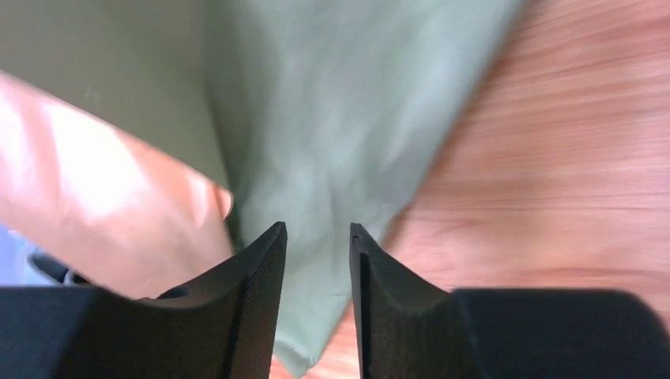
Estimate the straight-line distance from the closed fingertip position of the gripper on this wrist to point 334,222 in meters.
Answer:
0.068

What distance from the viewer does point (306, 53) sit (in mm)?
199

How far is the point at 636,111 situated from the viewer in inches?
4.87

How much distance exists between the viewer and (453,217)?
0.562ft

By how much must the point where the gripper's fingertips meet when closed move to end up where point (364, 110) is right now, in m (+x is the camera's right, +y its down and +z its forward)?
(0.024, -0.062, 0.041)

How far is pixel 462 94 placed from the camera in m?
0.159

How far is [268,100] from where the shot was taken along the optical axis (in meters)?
0.217

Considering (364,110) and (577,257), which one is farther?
(364,110)

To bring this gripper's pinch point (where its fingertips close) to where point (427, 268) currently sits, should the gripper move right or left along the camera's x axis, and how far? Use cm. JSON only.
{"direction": "right", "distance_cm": 5.8}

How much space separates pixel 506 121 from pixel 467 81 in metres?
0.026

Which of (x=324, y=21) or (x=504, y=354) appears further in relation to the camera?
(x=324, y=21)

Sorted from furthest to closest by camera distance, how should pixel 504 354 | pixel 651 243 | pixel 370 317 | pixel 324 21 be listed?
pixel 324 21 > pixel 651 243 > pixel 370 317 > pixel 504 354

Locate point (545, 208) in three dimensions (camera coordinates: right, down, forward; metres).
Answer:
(0.093, 0.009, 0.146)

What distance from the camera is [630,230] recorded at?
5.12 inches

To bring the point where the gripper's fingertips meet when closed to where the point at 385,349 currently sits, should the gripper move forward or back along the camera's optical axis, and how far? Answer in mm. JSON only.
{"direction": "back", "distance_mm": 84}

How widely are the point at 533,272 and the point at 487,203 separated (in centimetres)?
3.7

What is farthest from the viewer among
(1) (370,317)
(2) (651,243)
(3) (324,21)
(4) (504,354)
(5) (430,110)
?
(3) (324,21)

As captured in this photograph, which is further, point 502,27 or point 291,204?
point 291,204

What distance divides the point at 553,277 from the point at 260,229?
177mm

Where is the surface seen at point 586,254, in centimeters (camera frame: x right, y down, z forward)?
(10.6, 2.8, 14.0)

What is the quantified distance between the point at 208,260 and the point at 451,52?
0.623ft

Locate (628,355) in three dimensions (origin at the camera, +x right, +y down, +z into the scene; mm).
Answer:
(26, 15, 30)

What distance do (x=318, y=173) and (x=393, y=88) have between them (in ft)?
0.228

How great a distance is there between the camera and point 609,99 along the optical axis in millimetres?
128

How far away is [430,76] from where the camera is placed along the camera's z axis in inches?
6.53

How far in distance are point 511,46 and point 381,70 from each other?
63 mm

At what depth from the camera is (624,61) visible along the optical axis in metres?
0.123
